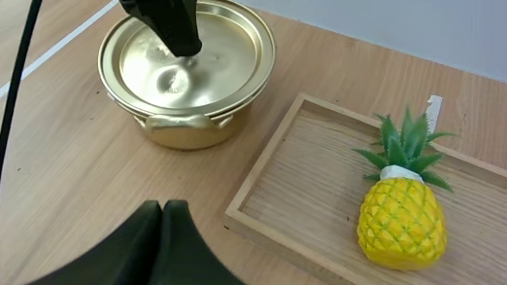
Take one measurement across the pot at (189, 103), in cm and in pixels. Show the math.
Real span ~ 16.0 cm
Edges: (112, 99), (275, 48)
Apparent span = sqrt((275 - 112)**2 + (99 - 48)**2) = 171 px
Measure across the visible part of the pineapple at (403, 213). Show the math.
Real span ~ 11.6 cm
Edges: (403, 125), (403, 268)
Apparent span = 268 - 125 = 143 px
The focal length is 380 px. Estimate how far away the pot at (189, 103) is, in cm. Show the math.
Depth = focal length * real span / apparent span = 380 * 16.0 / 171 = 35.6 cm
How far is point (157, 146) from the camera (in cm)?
38.8
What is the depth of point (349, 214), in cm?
32.2
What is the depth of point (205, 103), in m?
0.326
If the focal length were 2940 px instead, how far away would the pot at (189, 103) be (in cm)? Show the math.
Depth = focal length * real span / apparent span = 2940 * 16.0 / 171 = 275.1 cm
